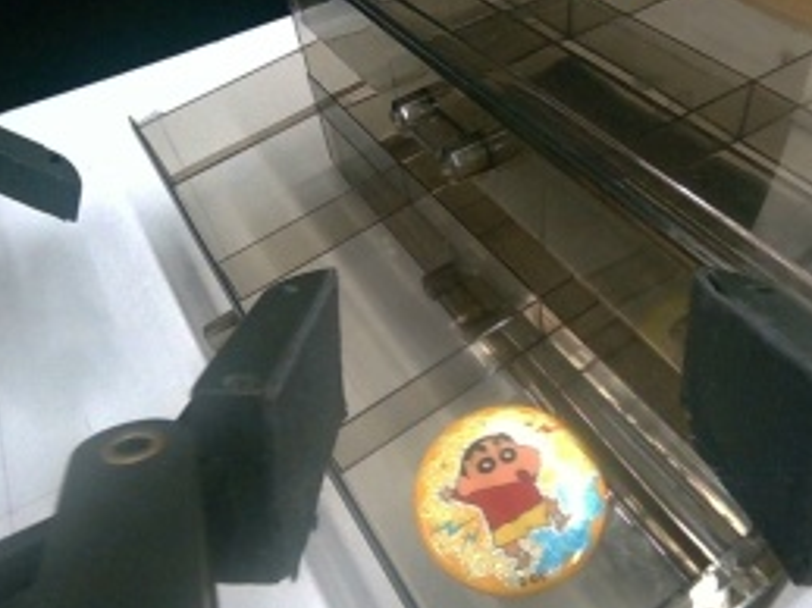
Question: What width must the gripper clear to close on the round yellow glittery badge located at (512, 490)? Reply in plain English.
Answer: I'd put it at 4.0 cm.

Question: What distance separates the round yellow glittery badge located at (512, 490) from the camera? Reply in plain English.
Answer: Depth: 15.0 cm.

